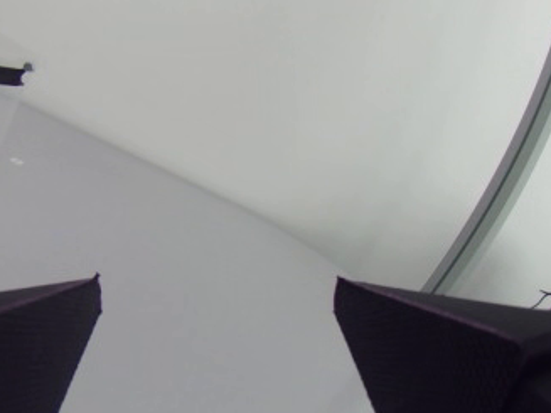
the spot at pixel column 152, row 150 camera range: 76.6 centimeters
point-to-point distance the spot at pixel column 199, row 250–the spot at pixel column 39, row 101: 50.4 centimeters
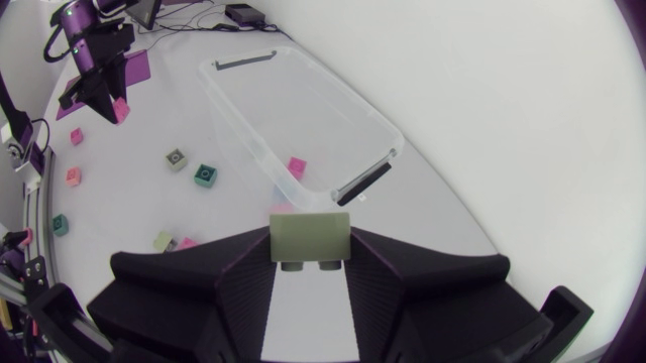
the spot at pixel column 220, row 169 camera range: 39.9 centimeters
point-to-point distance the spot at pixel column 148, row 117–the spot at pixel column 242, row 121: 35.8 centimeters
